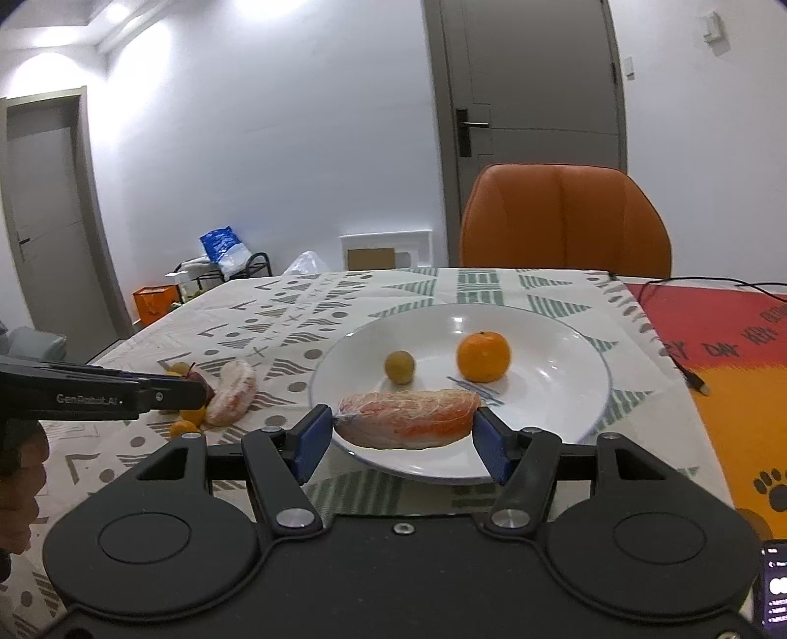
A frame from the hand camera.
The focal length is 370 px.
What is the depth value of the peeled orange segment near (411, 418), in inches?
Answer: Estimated at 5.2 in.
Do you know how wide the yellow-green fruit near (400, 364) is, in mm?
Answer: About 24 mm across.
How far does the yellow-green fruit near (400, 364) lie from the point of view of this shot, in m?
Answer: Maybe 0.283 m.
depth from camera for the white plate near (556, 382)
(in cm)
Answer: It's 25.5 cm away.
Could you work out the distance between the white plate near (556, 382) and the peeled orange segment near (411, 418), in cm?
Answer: Around 16.6 cm.
